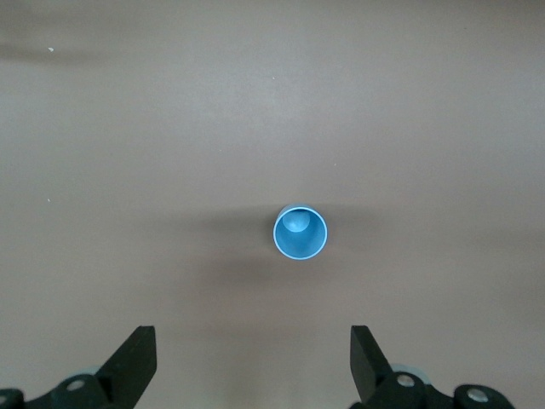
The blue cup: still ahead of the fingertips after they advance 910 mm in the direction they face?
no
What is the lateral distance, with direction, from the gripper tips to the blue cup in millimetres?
right by 53 mm
